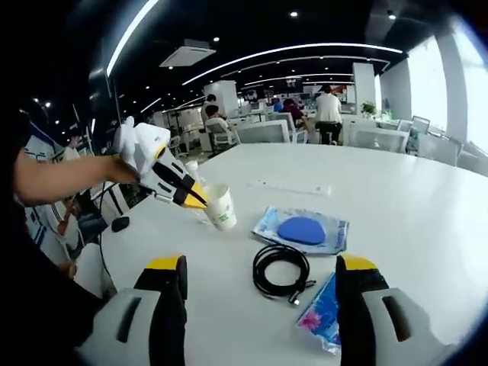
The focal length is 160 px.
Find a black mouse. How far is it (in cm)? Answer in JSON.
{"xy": [123, 221], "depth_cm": 46.8}
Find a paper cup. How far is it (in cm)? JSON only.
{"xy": [219, 210], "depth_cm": 31.2}
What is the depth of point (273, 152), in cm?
95.3
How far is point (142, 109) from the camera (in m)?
4.39
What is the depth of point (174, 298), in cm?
5.6
